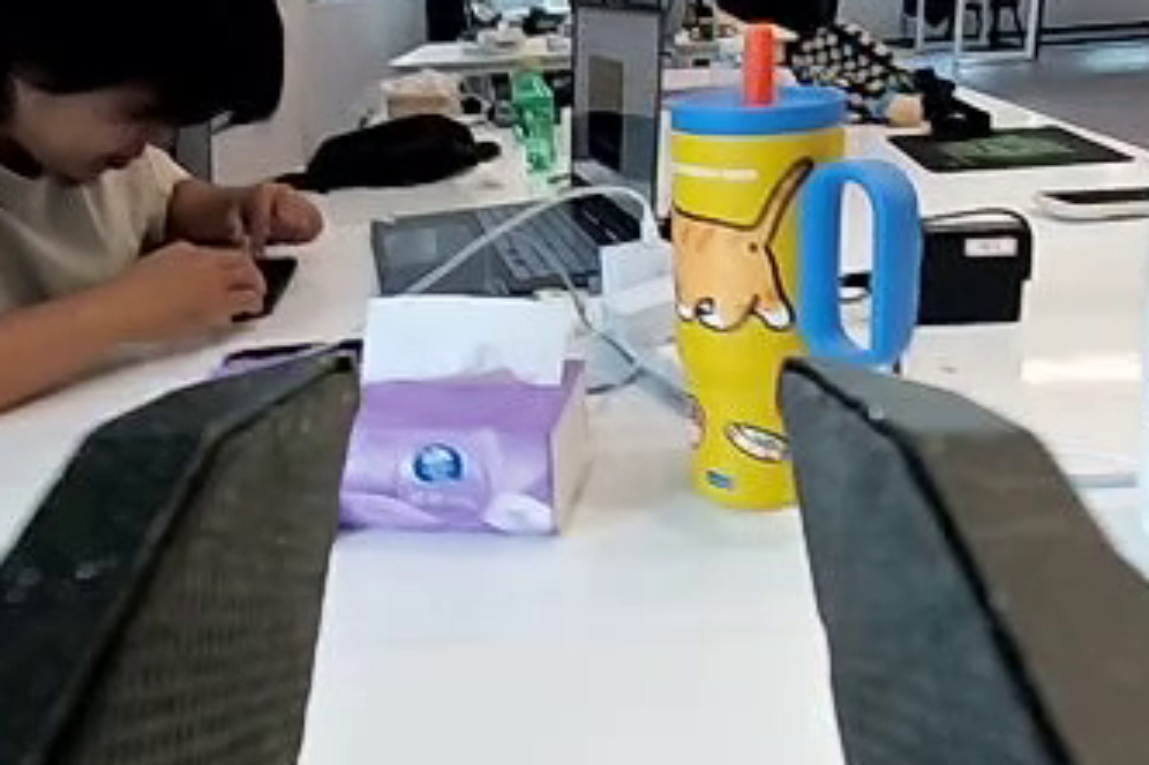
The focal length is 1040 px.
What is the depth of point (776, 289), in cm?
48.3
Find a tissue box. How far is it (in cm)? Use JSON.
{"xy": [451, 455], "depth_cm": 50.6}
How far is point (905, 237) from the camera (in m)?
0.44
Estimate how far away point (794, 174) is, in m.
0.47
